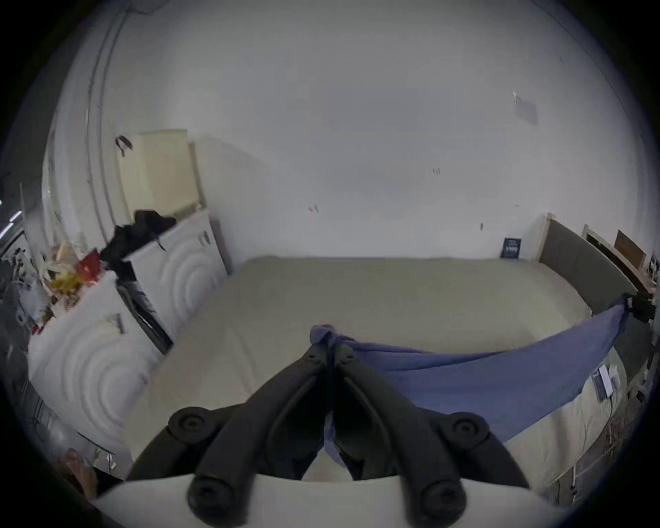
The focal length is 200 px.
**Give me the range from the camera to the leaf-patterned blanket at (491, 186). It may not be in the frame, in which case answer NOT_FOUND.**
NOT_FOUND

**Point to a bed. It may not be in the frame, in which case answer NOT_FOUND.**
(375, 295)

